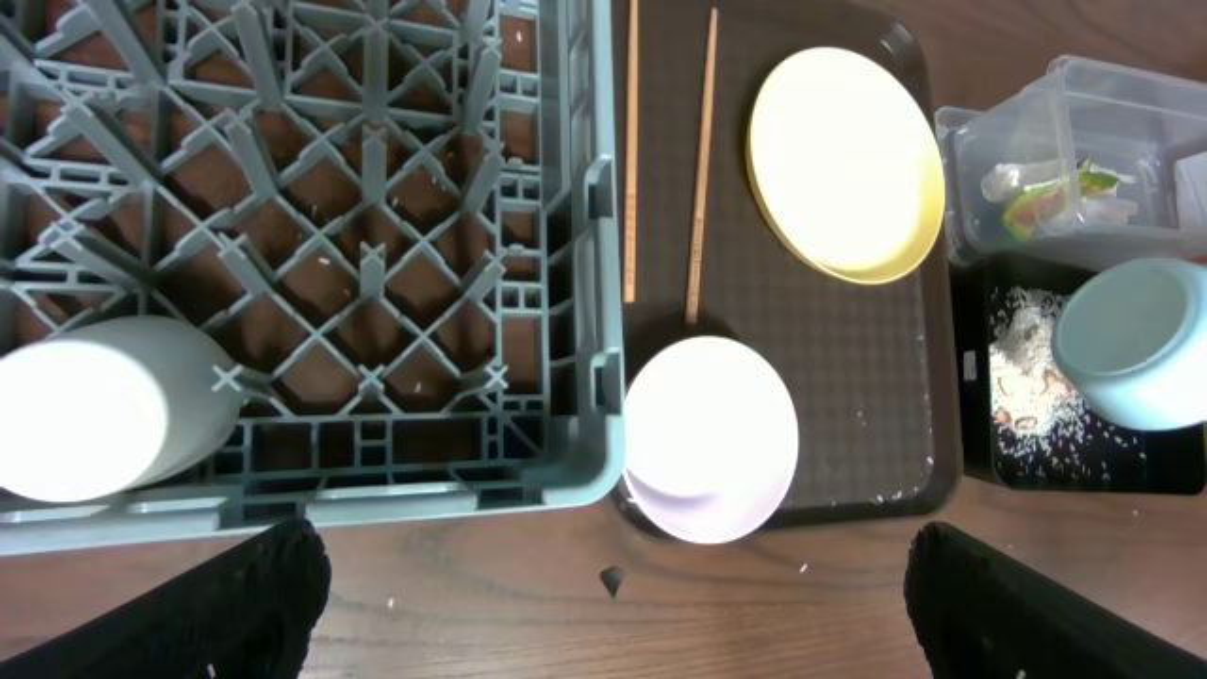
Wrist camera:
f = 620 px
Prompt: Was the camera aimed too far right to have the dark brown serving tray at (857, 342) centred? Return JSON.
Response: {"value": "no"}

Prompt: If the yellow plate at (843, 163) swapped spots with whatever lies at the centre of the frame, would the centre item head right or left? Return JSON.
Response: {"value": "right"}

